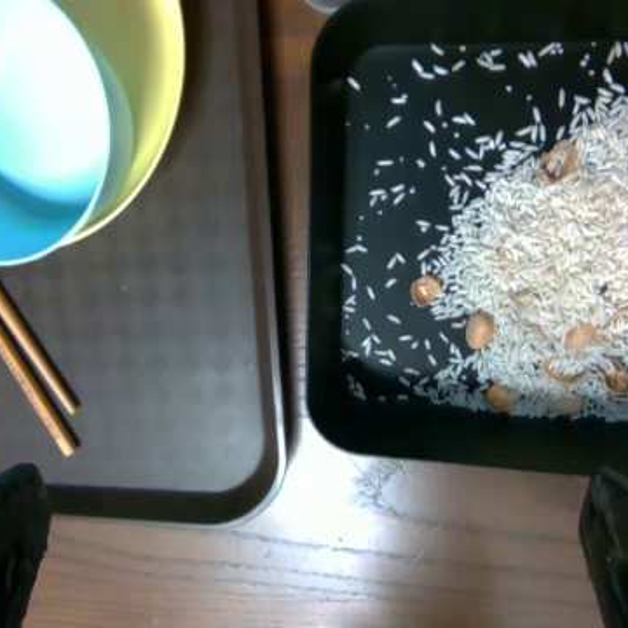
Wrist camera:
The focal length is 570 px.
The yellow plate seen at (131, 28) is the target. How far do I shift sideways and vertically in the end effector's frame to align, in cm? It's 8.4 cm left and 8.2 cm up in the gripper's frame.
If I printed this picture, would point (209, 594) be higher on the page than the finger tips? No.
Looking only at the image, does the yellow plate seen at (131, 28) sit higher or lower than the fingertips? In the image, the yellow plate seen at (131, 28) appears higher than the fingertips.
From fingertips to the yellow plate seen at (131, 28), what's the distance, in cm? Close to 25.1 cm.
